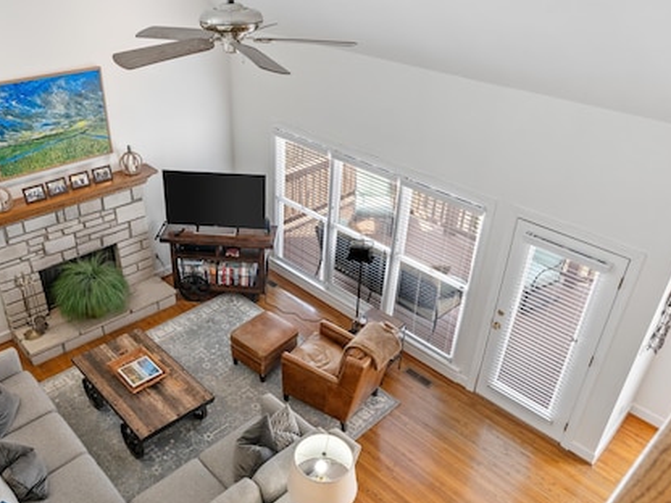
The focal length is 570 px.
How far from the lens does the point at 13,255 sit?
529 centimetres

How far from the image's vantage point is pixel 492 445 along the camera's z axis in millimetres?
5047

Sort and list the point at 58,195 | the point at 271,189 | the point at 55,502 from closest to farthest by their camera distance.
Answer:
the point at 55,502 < the point at 58,195 < the point at 271,189

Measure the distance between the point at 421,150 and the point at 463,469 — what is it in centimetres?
270

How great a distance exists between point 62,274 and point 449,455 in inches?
165

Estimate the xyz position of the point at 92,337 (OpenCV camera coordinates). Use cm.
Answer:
(-258, 92, 585)

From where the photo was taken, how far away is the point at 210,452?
13.7 feet

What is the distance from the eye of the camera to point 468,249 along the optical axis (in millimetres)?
5194

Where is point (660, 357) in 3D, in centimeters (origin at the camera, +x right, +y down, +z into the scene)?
(269, 88, 508)

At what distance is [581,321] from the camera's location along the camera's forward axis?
4638 mm

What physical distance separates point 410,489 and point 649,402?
2.33 metres

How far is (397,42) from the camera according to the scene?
454cm

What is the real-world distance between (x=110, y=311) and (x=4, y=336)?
1.09 meters

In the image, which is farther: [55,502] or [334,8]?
[334,8]

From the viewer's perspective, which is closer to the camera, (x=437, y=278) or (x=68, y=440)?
(x=68, y=440)

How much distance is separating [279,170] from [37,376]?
336cm

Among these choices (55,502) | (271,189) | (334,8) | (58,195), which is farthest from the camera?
(271,189)

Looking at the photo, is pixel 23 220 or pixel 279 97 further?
pixel 279 97

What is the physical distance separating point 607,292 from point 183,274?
4308mm

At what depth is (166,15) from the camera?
18.5 feet

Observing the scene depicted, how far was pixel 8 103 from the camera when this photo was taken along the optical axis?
486 centimetres

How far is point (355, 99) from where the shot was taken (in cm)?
542

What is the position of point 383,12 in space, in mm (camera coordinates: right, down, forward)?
(327, -1701, 4129)
